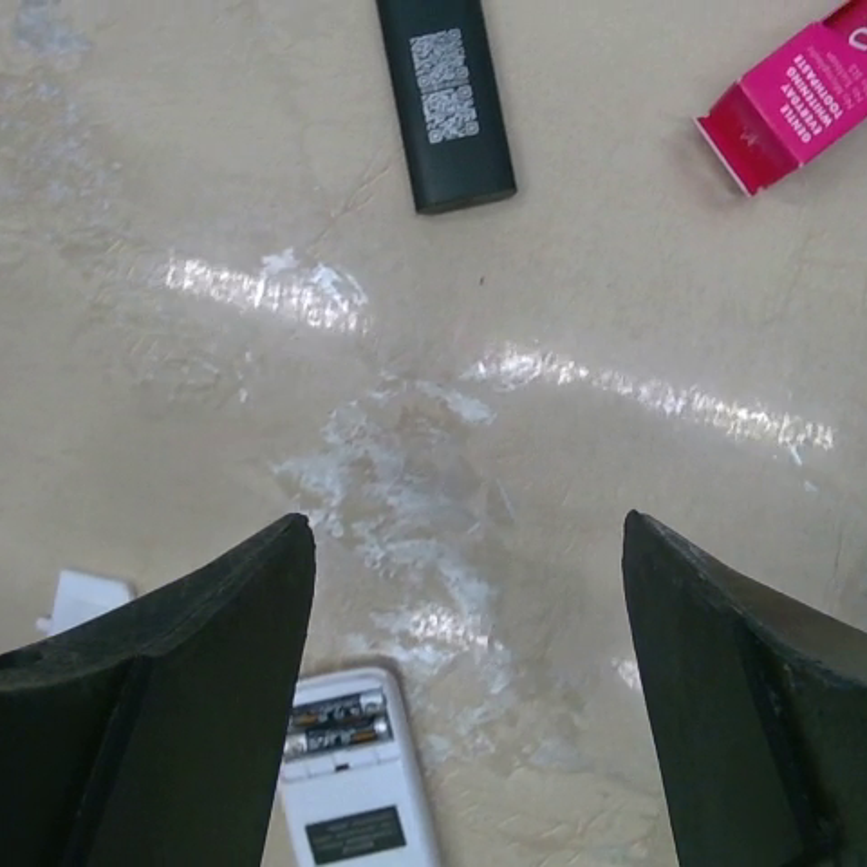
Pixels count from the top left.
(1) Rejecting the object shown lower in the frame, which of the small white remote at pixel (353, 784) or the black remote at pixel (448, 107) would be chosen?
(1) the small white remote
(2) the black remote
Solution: 2
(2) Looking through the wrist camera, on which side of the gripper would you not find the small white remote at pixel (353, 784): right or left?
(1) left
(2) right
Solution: 2
